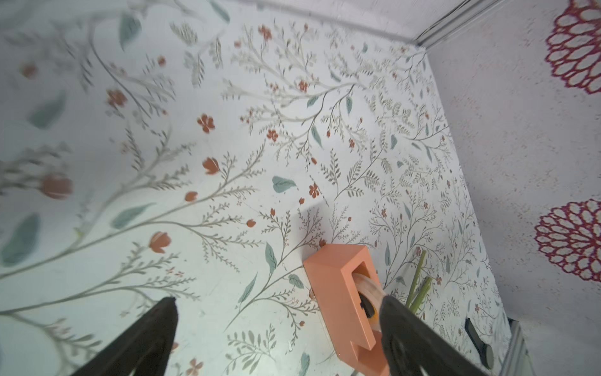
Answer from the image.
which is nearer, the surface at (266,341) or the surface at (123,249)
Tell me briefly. The surface at (123,249), it seems.
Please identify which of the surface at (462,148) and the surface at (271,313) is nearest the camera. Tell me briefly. I'd say the surface at (271,313).
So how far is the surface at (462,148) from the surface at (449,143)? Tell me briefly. Close to 147 mm.
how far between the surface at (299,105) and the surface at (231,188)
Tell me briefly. Best guess: 133 mm.
